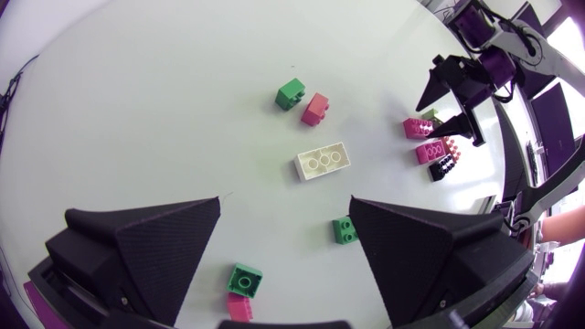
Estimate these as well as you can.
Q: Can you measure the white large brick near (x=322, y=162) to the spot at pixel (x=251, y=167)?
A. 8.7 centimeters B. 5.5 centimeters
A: A
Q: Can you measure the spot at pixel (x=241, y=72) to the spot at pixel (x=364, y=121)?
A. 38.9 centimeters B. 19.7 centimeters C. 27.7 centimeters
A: B
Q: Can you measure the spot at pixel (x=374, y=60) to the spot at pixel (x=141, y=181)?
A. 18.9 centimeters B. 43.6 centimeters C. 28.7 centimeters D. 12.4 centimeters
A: B
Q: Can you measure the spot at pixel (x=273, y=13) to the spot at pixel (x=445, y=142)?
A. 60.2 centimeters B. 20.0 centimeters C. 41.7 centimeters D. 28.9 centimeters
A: C
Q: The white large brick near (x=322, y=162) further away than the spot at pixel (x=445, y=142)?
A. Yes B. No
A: B
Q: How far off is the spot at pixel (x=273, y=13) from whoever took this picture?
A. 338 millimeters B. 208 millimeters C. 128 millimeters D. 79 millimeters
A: A
